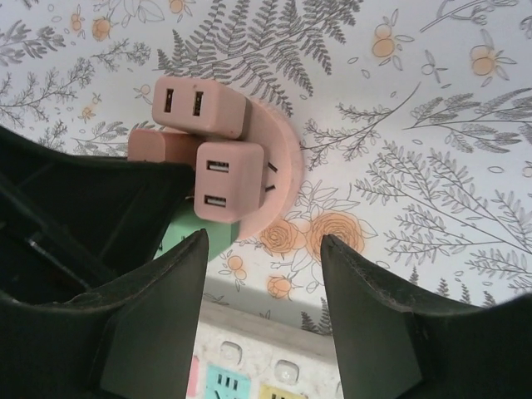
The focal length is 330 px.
how far left-right is the power strip @ x=249, y=366 relative to the hand
I need it in cm.
Answer: 1.1 cm to the left.
The power strip @ x=249, y=366 — depth, in cm?
Answer: 23.0 cm.
